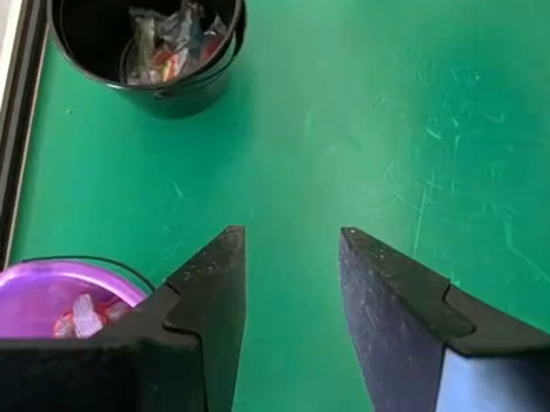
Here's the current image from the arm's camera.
For the next grasp on the red-and-white wrapped sweet located at (78, 320), shift left or shift right?
[a] left [b] right
[a]
Need depth of the red-and-white wrapped sweet located at (78, 320) from the camera.
[a] 0.200 metres [b] 0.120 metres [c] 0.334 metres
[c]
From the end effector's own viewpoint, up or down to point at the red-and-white wrapped sweet located at (78, 320)?
[a] up [b] down
[b]
